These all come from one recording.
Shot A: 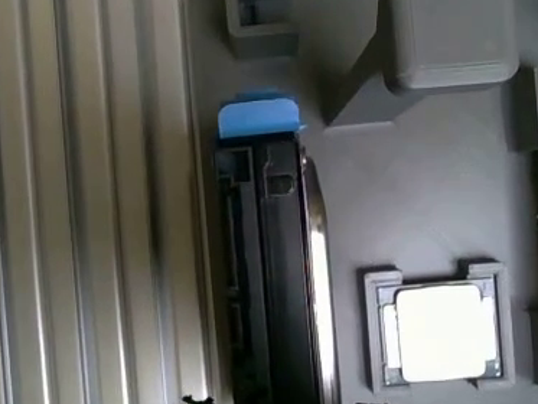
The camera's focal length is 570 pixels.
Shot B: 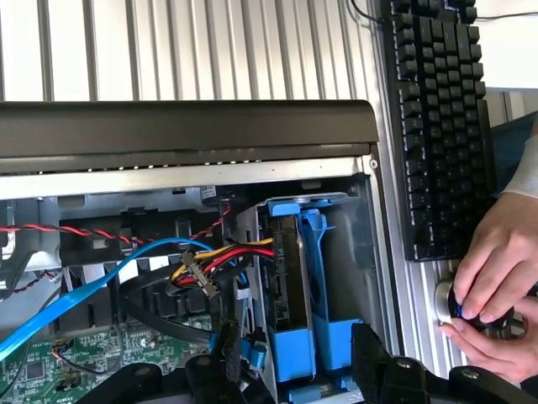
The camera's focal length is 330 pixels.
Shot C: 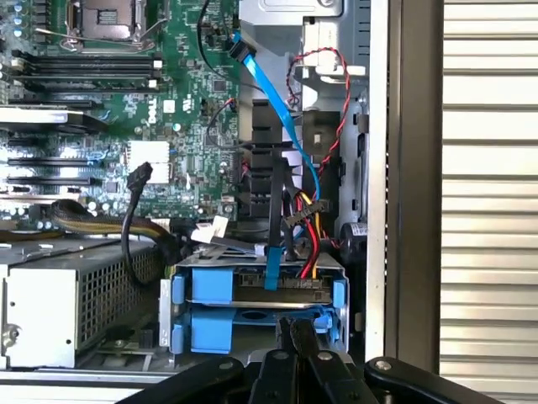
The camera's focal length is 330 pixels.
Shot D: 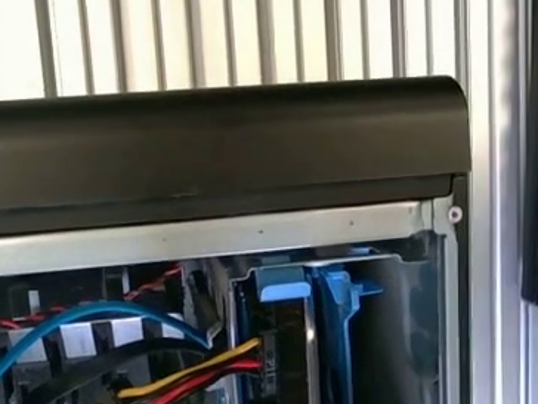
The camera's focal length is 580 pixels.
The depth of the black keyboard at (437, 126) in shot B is 14.7 inches.
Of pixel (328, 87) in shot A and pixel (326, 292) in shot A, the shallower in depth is pixel (326, 292) in shot A.
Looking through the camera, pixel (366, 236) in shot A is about 10.6 inches away.
